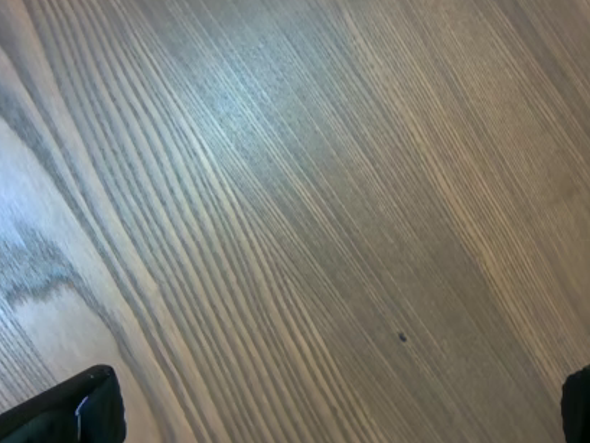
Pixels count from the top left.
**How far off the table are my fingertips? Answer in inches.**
The drop is 8.7 inches.

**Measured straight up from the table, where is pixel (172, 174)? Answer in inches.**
Its height is 0.0 inches.

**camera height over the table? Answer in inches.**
It's 12.5 inches up.

